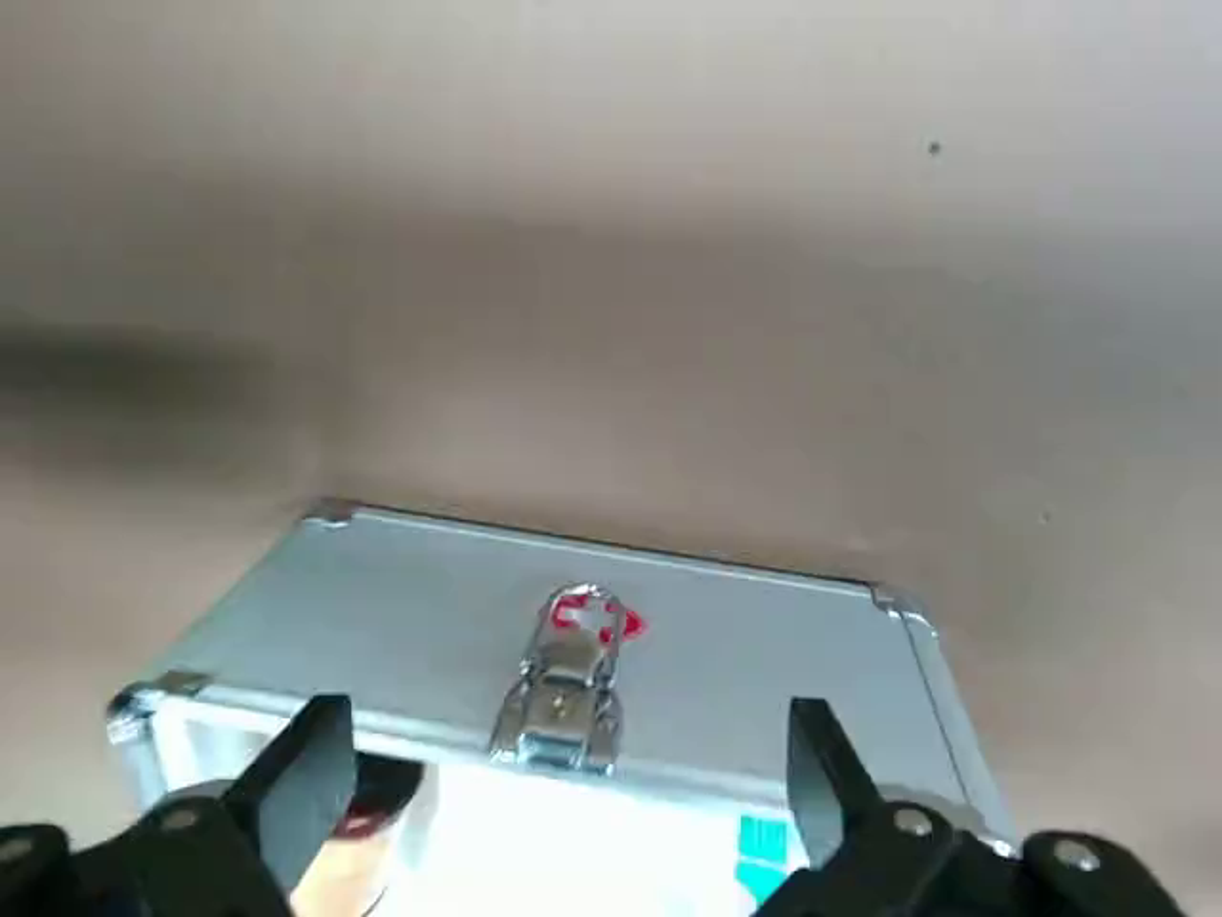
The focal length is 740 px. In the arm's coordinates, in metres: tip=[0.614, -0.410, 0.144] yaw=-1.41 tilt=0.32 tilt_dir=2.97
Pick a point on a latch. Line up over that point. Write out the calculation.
Latch: at (564, 667)
Where the gripper would land: (638, 446)
Gap right in the picture ~ -0.012 m
Gap up in the picture ~ -0.030 m
Picture right, in the arm's axes = (cos(yaw), sin(yaw)) = (cos(-1.41), sin(-1.41)) = (0.160, -0.987)
Picture up, in the arm's axes = (-sin(yaw), cos(yaw)) = (0.987, 0.160)
Move = gap right * picture right + gap up * picture up = -0.012 * (0.160, -0.987) + (-0.030) * (0.987, 0.160) = (-0.032, 0.007) m
Goal = tip + move = (0.614, -0.410) + (-0.032, 0.007) = (0.582, -0.403) m
Distance to move = sqrt((-0.032)**2 + 0.007**2) = 0.033 m
Lined up before moving (within 0.02 m)? 0.033 >= 0.02, so no
